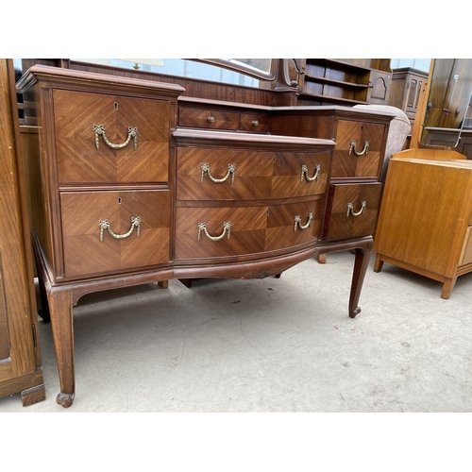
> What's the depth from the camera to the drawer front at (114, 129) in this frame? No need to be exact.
Around 5ft.
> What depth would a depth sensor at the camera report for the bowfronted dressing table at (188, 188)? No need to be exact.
Around 6ft.
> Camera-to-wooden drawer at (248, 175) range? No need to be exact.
Around 6ft.
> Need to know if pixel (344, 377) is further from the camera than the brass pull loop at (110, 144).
Yes.
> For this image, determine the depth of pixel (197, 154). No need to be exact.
Around 5ft.
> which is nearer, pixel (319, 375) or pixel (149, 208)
Pixel (149, 208).
